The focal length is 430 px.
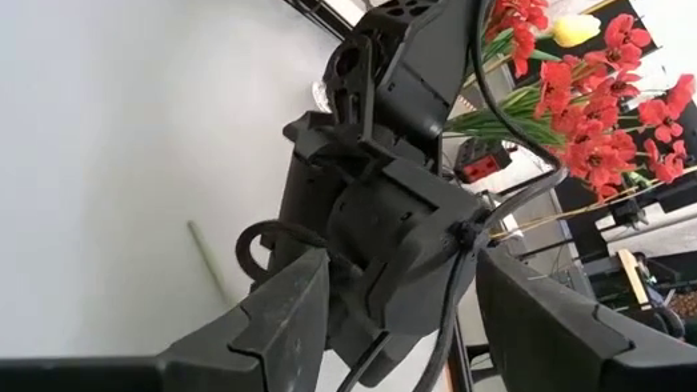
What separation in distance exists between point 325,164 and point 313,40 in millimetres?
440

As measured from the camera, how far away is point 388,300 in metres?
0.183

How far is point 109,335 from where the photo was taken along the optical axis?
28.1 centimetres

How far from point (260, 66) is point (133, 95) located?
0.578 ft

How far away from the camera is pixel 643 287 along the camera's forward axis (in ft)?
8.551

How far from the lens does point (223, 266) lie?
366mm

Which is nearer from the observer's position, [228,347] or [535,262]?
[228,347]

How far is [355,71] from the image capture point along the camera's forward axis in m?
0.233

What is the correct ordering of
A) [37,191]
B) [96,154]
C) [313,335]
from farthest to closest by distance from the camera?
[96,154] → [37,191] → [313,335]

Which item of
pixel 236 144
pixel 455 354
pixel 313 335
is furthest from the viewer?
pixel 455 354

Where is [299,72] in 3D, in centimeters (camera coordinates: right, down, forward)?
(-6.3, -15.9, 56.3)

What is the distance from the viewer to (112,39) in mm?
366

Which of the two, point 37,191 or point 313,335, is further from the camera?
point 37,191

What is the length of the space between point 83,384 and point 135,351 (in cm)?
29.1

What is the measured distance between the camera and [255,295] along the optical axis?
0.253 ft

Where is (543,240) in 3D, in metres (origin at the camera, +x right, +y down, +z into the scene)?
(1.560, 0.358, 3.407)

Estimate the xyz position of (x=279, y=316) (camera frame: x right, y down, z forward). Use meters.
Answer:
(-0.011, 0.019, 0.070)

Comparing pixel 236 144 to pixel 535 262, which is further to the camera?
pixel 535 262

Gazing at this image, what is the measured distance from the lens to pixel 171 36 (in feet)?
1.368

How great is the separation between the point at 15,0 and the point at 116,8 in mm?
78

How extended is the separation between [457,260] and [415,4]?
0.149 m

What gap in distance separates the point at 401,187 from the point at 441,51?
0.088 m

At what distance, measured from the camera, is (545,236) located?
11.182 feet
